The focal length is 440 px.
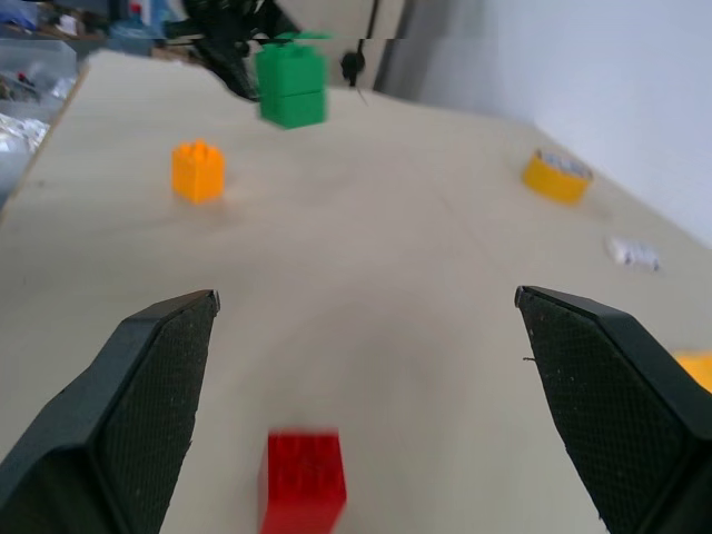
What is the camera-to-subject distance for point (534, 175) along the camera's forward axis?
601mm

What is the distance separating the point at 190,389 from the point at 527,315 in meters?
0.076

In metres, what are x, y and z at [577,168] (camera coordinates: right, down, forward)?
(0.324, -0.138, 0.619)

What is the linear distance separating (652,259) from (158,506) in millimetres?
566

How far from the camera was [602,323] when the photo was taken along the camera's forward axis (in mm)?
74

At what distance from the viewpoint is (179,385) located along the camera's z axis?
3.11 inches

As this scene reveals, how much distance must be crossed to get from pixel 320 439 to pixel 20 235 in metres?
0.265

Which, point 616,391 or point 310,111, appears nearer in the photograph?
point 616,391

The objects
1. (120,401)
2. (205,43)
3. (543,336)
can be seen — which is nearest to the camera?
(120,401)

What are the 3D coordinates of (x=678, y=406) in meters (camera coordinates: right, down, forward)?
(0.044, 0.019, 0.059)

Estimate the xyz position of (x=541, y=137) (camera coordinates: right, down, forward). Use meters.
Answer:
(0.364, -0.244, 0.830)

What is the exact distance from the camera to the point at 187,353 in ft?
0.276

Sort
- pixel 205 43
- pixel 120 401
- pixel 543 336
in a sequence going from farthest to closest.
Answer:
pixel 205 43 → pixel 543 336 → pixel 120 401

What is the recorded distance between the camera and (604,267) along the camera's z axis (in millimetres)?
454

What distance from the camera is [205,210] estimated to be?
1.237ft

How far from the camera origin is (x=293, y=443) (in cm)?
17.6

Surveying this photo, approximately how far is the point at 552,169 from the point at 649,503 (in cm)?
59.2

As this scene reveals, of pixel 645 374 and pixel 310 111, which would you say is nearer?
pixel 645 374

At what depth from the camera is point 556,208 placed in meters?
0.562

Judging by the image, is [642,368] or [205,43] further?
[205,43]

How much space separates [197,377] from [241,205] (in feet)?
1.054

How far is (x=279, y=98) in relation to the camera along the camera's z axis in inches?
12.03
